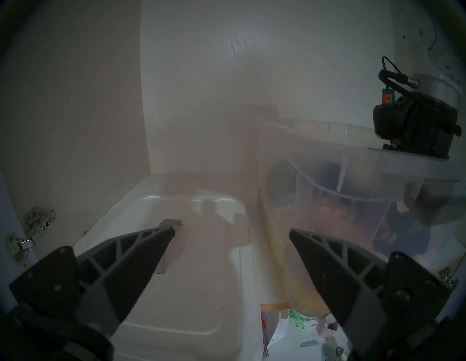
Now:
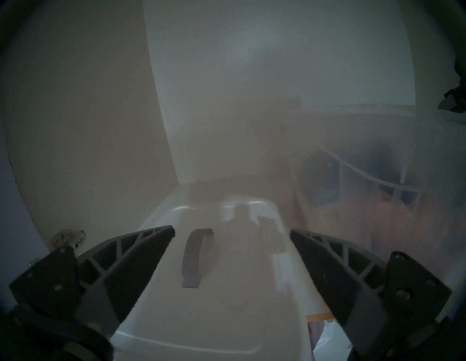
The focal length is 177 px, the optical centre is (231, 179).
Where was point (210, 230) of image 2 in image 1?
[180, 221]
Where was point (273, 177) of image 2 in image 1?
[244, 177]
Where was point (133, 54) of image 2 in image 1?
[123, 38]
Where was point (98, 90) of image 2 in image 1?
[83, 71]
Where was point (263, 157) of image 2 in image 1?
[237, 157]
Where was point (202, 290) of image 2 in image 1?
[167, 275]
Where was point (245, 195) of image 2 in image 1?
[216, 191]
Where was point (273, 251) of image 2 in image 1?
[236, 244]
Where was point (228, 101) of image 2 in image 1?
[210, 99]
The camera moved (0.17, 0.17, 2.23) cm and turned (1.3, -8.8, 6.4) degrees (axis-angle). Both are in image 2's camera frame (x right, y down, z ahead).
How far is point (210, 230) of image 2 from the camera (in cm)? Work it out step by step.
Same point in image 1: (180, 221)
Lens distortion: small
Without the rotation = (180, 221) rotated by (-1.3, 8.8, -6.4) degrees = (213, 228)
Shift in x = 213 − 210 = 3 px, too small to triangulate
Estimated depth ≈ 35.6 cm
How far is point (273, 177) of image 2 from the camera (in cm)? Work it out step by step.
Same point in image 1: (244, 177)
Lens distortion: small
Without the rotation = (244, 177) rotated by (-1.3, 8.8, -6.4) degrees = (272, 178)
Shift in x = 272 − 273 = -1 px, too small to triangulate
Estimated depth ≈ 62.0 cm
